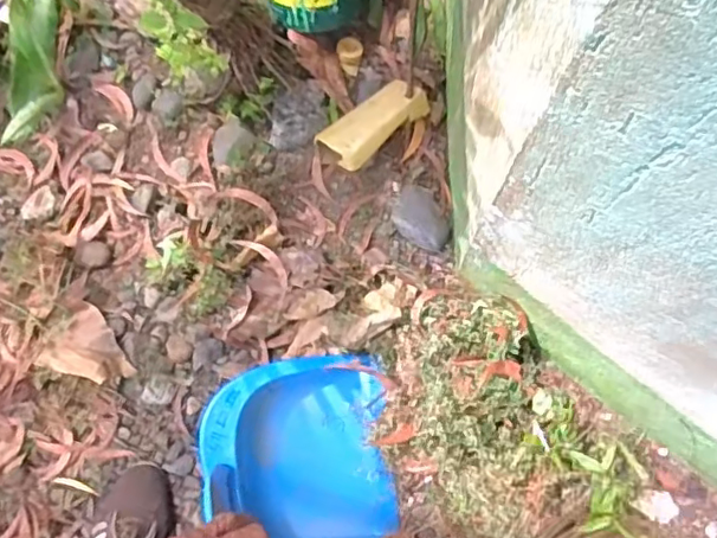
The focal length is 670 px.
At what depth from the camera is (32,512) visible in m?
1.072

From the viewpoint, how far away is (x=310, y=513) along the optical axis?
102.6 cm

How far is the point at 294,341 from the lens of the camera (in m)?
1.077

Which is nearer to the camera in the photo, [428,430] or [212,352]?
[428,430]

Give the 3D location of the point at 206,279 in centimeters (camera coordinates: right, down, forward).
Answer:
(-24.3, 1.6, 107.2)

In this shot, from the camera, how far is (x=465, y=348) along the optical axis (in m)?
1.000

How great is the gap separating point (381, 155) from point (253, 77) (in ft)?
0.808

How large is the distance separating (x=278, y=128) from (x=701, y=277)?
2.603 feet

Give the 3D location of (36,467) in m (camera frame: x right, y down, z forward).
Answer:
(-0.521, 0.320, 1.086)

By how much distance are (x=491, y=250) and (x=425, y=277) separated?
0.974 ft

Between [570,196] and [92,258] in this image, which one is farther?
[92,258]

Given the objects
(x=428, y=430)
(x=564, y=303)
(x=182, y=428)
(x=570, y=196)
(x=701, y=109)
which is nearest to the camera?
(x=701, y=109)

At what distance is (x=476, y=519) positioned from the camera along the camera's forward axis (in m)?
0.947

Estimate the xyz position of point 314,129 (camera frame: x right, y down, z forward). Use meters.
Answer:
(-0.075, -0.235, 1.135)

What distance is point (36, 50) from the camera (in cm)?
115.3

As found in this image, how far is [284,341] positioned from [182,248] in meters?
0.230

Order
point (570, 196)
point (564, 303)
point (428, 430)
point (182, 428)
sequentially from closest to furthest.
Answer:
point (570, 196), point (564, 303), point (428, 430), point (182, 428)

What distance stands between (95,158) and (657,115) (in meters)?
1.021

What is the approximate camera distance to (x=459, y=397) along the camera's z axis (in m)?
0.938

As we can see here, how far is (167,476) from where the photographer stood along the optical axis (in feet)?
3.579

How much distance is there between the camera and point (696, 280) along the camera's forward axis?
49.0 cm

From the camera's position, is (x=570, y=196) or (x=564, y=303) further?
(x=564, y=303)

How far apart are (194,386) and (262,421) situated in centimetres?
15.4
